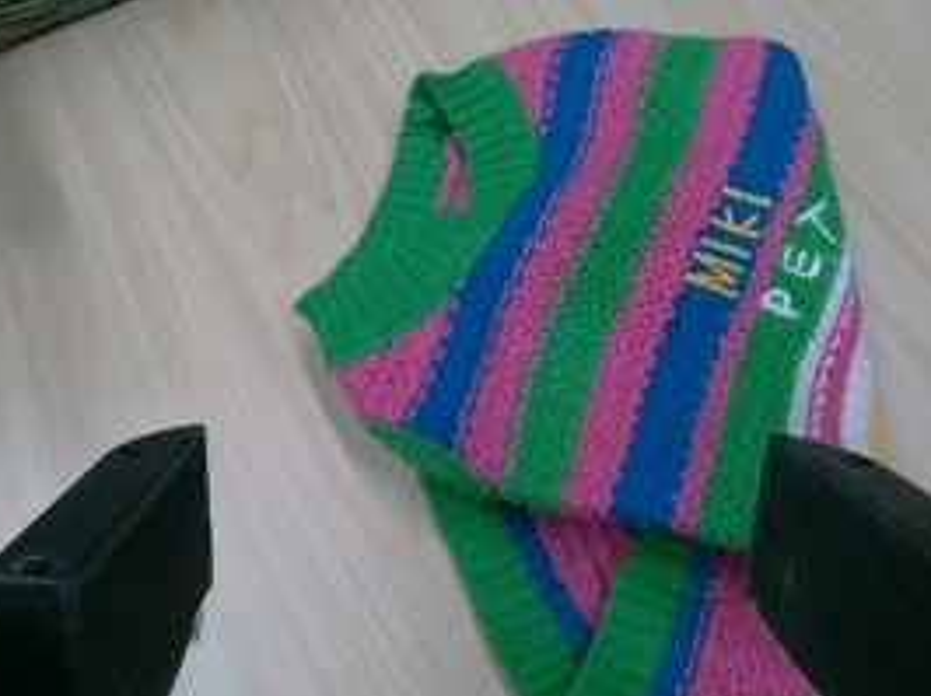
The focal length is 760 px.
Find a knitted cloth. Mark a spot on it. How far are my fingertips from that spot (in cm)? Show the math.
Where the fingertips would meet: at (465, 460), depth ≈ 11.2 cm
Knitted cloth: at (582, 313), depth ≈ 20.5 cm
Ahead = object depth - fingertip depth = 20.5 - 11.2 = 9.3 cm
Right of the fingertips ≈ 3.9 cm
Down from the fingertips ≈ -3.4 cm
Distance = sqrt(ahead^2 + right^2 + down^2) = sqrt(9.3^2 + 3.9^2 + (-3.4)^2) = 10.6 cm
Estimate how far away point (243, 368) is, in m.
0.234
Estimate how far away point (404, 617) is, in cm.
20.0
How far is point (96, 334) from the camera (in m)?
0.245
